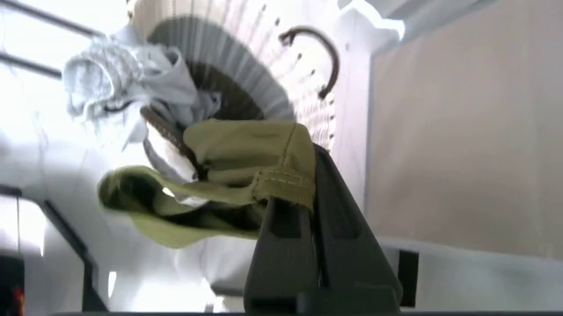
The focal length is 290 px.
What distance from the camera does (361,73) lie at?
48.83 inches

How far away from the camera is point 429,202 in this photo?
936 mm

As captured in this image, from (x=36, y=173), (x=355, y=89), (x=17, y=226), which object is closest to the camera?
(x=17, y=226)

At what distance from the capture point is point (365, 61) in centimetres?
125.4

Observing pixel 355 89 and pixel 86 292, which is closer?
pixel 86 292

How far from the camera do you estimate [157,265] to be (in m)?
0.816

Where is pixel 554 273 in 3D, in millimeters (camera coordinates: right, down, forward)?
(675, 280, 687)

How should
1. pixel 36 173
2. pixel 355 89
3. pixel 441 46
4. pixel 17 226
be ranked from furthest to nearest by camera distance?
1. pixel 355 89
2. pixel 441 46
3. pixel 36 173
4. pixel 17 226

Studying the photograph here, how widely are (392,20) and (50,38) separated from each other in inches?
51.13

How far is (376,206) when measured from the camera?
1.108m

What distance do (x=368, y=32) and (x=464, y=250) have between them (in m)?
0.970

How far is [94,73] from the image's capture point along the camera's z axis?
0.350m

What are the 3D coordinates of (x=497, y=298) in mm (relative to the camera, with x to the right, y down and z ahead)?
(654, 419, 839)

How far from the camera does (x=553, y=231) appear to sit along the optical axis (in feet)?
2.193

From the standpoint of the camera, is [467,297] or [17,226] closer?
[17,226]

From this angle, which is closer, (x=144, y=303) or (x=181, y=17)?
(x=181, y=17)

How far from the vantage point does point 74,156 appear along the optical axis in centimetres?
75.7

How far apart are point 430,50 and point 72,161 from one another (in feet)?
4.034

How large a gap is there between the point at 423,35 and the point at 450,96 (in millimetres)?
306

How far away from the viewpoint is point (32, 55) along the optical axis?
741mm

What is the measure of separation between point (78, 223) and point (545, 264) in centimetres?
117.9

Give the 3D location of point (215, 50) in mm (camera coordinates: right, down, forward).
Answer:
(-161, -278, 722)

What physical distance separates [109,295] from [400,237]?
0.923 metres
